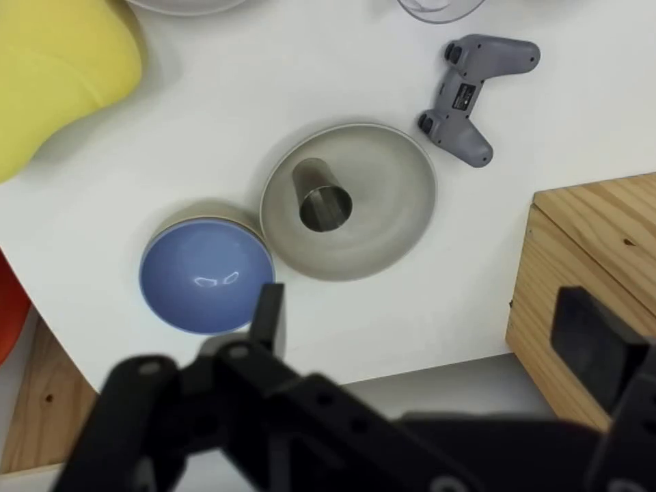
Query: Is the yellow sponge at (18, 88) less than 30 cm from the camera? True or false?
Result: false
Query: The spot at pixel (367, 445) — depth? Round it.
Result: 8 cm
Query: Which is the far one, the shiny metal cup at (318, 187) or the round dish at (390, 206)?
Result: the round dish
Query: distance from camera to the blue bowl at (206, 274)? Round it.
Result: 62 cm
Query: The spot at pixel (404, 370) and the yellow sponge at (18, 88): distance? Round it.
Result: 70 cm
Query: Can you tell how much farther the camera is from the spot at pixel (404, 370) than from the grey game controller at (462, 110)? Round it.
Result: 30 cm
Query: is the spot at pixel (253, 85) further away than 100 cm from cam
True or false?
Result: false
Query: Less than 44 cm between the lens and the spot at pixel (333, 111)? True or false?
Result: false
